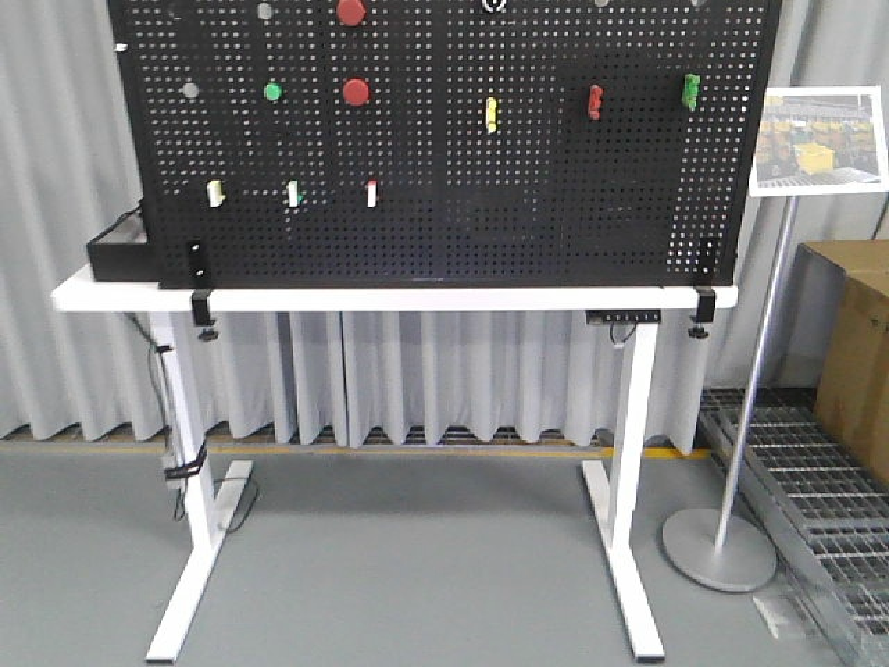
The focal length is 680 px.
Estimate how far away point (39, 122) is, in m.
1.804
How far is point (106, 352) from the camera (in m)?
2.154
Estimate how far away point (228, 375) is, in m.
2.136
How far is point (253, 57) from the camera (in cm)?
102.6
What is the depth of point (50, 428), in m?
2.223
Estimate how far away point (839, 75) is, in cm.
175.4
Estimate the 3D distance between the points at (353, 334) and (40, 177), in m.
0.944
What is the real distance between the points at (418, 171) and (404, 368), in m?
1.055
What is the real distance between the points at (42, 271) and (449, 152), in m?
1.520
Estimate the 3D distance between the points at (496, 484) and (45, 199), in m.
1.507
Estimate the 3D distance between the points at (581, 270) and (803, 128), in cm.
55.0
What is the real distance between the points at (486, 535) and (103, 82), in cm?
159.5
